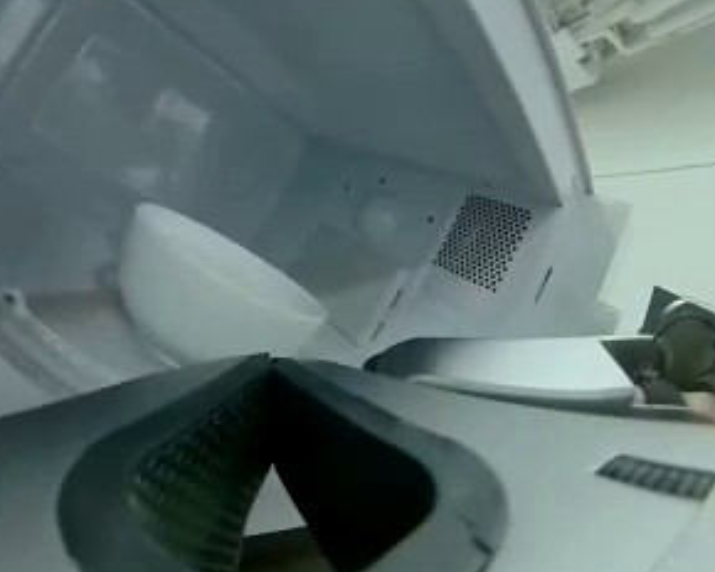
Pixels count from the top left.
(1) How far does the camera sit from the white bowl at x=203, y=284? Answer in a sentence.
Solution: It's 0.130 m away.
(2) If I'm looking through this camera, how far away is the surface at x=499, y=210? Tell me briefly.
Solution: Maybe 0.236 m.
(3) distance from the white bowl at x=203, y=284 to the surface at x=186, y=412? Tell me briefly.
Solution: Estimated: 0.063 m.
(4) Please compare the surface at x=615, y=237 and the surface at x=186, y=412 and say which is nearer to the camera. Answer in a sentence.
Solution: The surface at x=186, y=412 is closer to the camera.
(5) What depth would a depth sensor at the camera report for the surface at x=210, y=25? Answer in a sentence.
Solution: The camera is 0.199 m from the surface at x=210, y=25.
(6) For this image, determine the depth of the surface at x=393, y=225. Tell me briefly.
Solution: Roughly 0.279 m.
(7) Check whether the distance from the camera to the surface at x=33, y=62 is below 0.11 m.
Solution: no
